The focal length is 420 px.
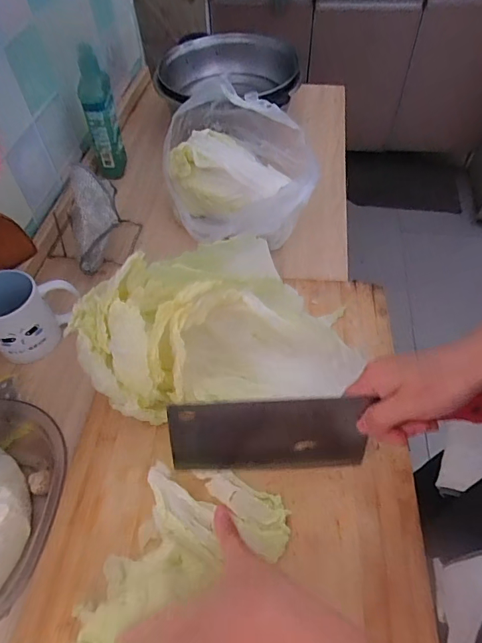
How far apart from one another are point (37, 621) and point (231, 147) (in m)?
0.645

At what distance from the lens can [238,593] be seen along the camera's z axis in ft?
1.017

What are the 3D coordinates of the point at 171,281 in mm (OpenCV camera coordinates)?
(-77, -44, 469)

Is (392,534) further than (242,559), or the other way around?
(392,534)

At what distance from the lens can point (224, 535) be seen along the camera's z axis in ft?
1.139

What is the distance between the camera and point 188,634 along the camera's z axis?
31.5cm

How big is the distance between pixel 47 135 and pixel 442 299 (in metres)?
1.651

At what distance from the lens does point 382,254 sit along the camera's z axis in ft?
5.746

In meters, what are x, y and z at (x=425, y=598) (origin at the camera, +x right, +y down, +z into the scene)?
(0.166, 0.249, 0.379)

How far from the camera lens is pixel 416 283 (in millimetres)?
1806

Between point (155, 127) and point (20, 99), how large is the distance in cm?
45.9

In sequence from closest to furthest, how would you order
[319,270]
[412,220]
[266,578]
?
[266,578]
[319,270]
[412,220]

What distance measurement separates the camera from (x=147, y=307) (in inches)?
18.74

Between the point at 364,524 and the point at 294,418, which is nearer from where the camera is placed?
the point at 294,418

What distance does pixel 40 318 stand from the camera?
52.6 cm

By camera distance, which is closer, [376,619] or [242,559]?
[242,559]

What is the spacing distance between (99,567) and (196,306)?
259 mm

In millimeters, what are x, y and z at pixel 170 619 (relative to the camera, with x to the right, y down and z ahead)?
(-54, 227, 321)

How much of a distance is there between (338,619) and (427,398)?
0.515ft

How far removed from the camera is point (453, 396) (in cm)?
29.6

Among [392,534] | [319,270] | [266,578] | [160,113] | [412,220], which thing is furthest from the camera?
[412,220]

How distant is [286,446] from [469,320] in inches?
69.34

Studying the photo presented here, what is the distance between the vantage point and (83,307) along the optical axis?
43.5 cm
